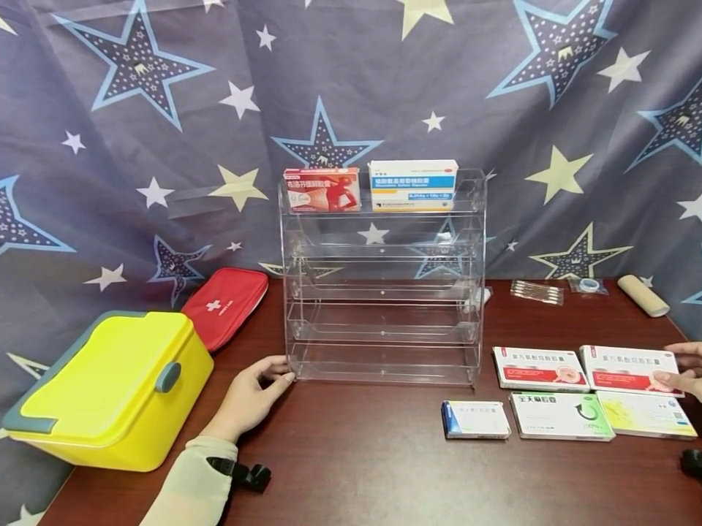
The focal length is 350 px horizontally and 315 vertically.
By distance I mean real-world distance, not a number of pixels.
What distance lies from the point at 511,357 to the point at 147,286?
682 mm

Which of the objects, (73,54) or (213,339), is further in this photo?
(213,339)

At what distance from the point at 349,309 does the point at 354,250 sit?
0.468 ft

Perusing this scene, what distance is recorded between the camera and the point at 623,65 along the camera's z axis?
1.649ft

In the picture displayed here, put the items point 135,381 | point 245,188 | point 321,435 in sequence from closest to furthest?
point 135,381
point 321,435
point 245,188

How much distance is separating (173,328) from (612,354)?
2.298 ft

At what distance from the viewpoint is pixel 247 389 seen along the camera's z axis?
0.54m

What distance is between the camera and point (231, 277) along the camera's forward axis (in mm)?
820

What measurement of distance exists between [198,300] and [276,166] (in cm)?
37.5

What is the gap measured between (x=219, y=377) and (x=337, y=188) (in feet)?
1.43

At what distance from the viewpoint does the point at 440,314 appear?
73.7 cm

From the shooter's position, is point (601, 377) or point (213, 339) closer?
point (601, 377)

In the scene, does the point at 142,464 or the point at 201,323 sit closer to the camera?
the point at 142,464

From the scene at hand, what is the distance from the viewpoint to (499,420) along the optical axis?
1.666ft

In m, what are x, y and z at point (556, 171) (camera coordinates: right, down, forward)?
(0.364, -0.181, 0.611)

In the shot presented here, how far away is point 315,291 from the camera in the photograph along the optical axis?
0.81m

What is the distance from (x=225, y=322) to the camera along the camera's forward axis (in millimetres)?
713

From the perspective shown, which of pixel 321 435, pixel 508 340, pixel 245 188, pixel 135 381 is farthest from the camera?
pixel 245 188

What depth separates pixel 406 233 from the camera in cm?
71.3

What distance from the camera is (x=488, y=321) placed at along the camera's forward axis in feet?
2.31

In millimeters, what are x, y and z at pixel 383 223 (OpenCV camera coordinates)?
(65, -87, 688)

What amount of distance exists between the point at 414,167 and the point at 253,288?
46.2 cm

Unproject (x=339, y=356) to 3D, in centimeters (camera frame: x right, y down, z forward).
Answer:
(-2.0, 19.0, 65.1)
